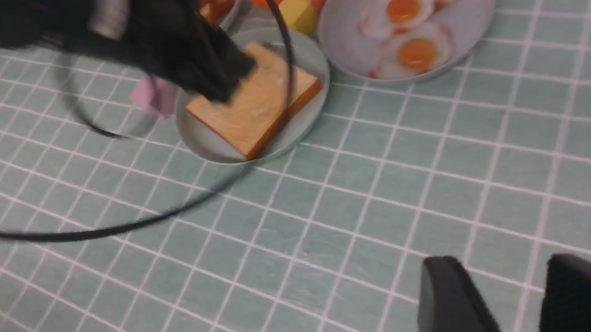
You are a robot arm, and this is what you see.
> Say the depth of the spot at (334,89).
54.9 centimeters
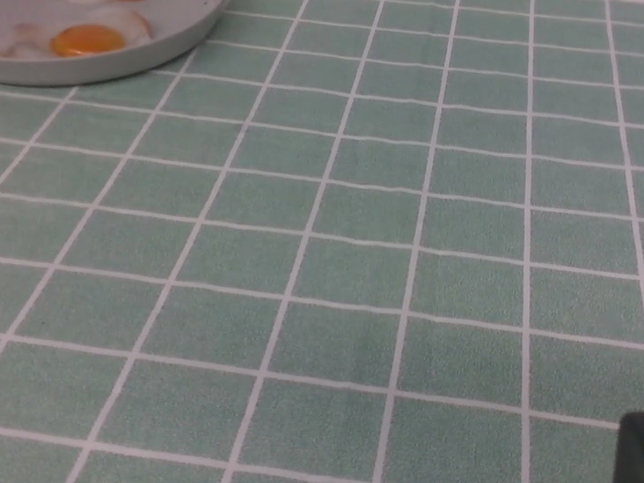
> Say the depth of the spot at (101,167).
39.0 centimeters
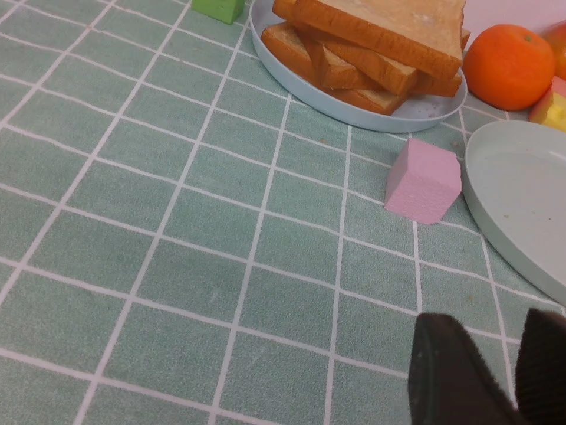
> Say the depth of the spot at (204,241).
27.5 centimeters
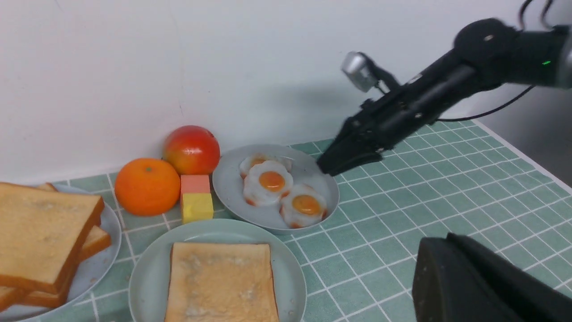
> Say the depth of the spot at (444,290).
9.0 centimeters
